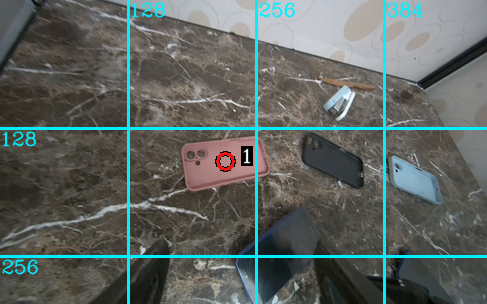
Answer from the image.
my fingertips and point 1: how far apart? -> My estimate: 21.2 cm.
